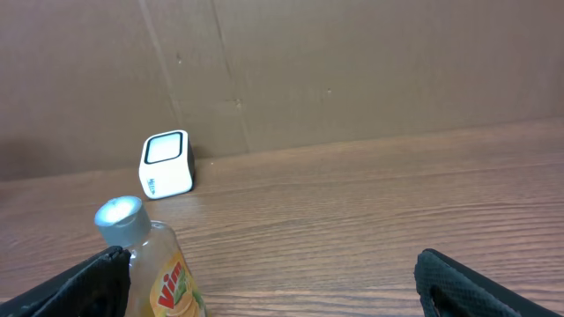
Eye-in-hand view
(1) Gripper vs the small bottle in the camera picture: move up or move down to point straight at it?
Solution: Down, in the camera frame.
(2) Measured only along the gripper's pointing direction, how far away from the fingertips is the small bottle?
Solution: 0.076 m along the approach axis.
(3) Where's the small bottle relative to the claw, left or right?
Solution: Left, no doubt.
